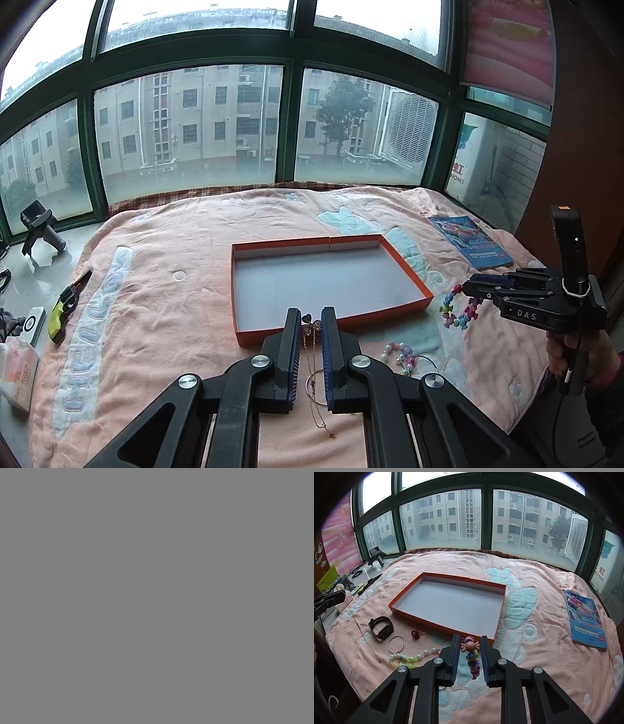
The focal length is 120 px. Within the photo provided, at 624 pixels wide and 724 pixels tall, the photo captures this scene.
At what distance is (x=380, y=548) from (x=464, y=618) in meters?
1.081

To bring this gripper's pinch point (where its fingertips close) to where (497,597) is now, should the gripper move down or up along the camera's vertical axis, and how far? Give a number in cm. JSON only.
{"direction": "up", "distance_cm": 6.2}

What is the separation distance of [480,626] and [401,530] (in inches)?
33.05

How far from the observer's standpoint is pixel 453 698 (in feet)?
0.517

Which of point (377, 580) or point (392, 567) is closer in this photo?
point (377, 580)

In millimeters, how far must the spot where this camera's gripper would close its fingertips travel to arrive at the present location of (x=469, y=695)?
119

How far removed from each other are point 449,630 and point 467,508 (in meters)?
0.609

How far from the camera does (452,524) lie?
55.8cm

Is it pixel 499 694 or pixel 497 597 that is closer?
pixel 499 694

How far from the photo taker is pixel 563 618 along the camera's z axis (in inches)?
10.53

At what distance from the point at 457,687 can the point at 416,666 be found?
8.8 centimetres

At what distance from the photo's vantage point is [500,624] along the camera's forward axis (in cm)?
27.3

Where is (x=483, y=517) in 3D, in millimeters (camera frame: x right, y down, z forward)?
(70, -439, 470)

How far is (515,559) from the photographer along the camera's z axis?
561 millimetres

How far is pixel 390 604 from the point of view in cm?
29.7

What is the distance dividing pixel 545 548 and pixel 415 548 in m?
0.831

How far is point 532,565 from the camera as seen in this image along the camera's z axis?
508 millimetres

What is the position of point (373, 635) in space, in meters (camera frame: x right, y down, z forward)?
(-0.264, 0.080, 0.243)

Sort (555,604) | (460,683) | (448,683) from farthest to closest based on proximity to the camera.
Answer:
(555,604)
(460,683)
(448,683)

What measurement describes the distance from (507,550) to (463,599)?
43.7 cm

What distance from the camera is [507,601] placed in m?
0.333

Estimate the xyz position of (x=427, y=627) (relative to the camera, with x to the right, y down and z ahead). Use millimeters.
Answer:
(-101, 51, 269)

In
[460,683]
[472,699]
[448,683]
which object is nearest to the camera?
[448,683]

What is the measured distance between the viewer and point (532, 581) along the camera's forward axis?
41.0 centimetres

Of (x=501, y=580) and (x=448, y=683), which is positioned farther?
(x=501, y=580)

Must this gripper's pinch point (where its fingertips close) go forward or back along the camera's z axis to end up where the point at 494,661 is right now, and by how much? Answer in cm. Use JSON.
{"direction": "back", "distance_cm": 5.0}

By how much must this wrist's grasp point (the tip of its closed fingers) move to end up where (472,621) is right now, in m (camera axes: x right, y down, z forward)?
(0.005, -0.001, 0.151)
